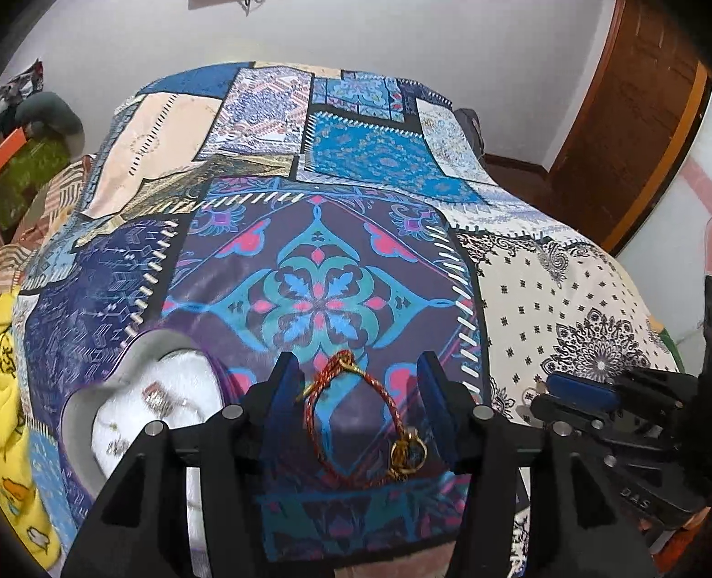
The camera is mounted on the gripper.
> Please report the distance between the lens and the patchwork bedspread at 322,277. Use a full sentence.
Judging by eye, the patchwork bedspread at 322,277 is 15.9 cm from the camera.
> Compared with the point at 477,91, is the point at 442,151 closer to the camera? Write 1 for yes and 0 for no.
1
> Between the point at 477,91 and the patchwork bedspread at 322,277, what's the distance? Use a full sentence.
As the crow flies, the point at 477,91 to the patchwork bedspread at 322,277 is 161.2 cm.
> Give me the range from the camera to the point at 296,88. Use a full sentence.
Measured from the camera, the point at 296,88 is 43.7 cm away.
> How far back from the lens is the point at 316,55? Use a full sentence.
The range from the camera to the point at 316,55 is 90.2 cm.
